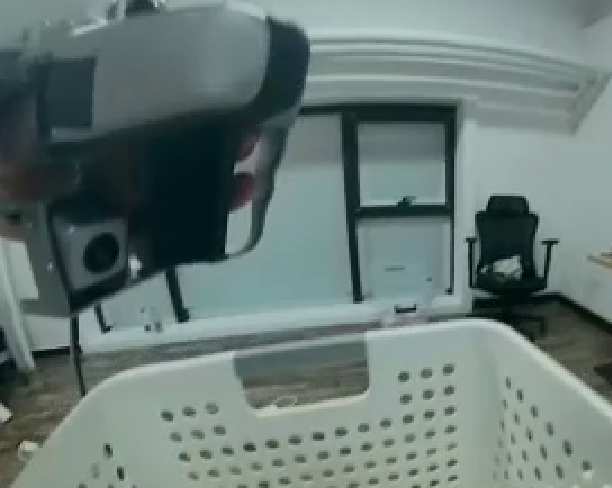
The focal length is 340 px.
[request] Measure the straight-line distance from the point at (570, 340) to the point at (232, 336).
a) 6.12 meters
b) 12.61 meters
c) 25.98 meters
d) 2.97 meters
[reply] d
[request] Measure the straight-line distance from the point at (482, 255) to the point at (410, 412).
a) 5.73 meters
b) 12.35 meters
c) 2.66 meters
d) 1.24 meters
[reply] c
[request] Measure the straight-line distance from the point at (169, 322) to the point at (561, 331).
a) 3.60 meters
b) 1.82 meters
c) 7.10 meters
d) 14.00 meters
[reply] a
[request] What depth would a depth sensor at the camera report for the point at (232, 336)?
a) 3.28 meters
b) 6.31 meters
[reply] a
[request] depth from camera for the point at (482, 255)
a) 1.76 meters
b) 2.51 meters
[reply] b
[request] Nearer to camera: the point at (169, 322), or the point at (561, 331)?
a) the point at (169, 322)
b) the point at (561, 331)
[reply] b
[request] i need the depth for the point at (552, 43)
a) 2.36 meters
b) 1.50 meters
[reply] a
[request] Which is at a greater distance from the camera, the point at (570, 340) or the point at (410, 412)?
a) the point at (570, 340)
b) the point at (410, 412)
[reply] a
